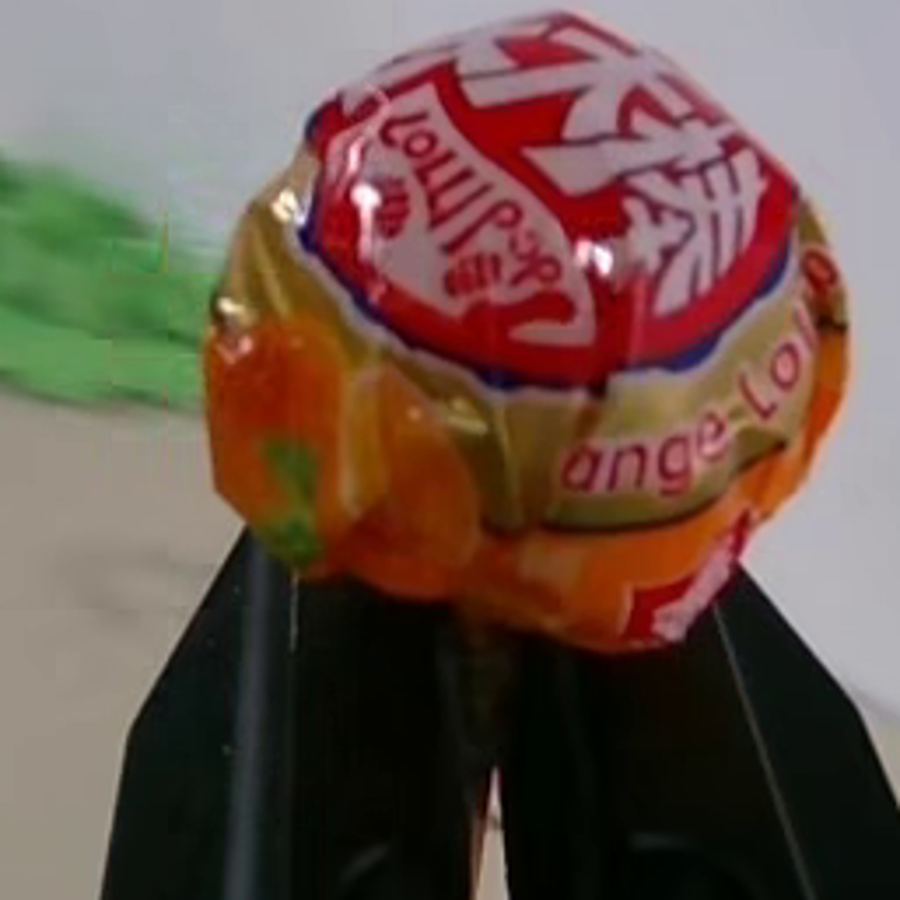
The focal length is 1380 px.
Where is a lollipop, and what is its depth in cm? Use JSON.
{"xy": [527, 348], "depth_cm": 6.1}
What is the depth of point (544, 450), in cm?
6.1
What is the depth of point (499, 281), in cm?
6.2
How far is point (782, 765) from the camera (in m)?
0.063
